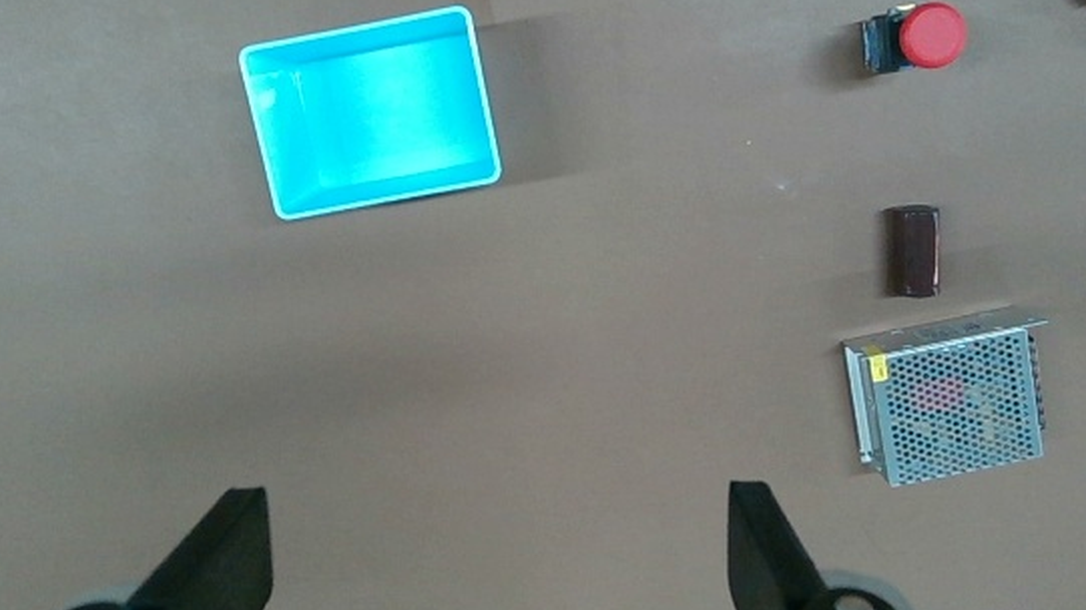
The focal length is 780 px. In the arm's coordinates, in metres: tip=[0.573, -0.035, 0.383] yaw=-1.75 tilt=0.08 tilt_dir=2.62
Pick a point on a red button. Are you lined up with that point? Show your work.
Red button: at (932, 35)
Spot straight below the gripper: (552, 207)
Gap right in the image ≈ 0.231 m
Gap up in the image ≈ 0.112 m
Image right, in the arm's axes = (cos(yaw), sin(yaw)) = (cos(-1.75), sin(-1.75)) = (-0.178, -0.984)
Image up, in the arm's axes = (-sin(yaw), cos(yaw)) = (0.984, -0.178)
Move = gap right × image right + gap up × image up = 0.231 × (-0.178, -0.984) + 0.112 × (0.984, -0.178) = (0.069, -0.247) m
Target = tip + move = (0.573, -0.035) + (0.069, -0.247) = (0.642, -0.282) m
Distance to move = √(0.069² + (-0.247)²) = 0.256 m
Lined up (within 0.02 m)? 0.256 ≥ 0.02, so no
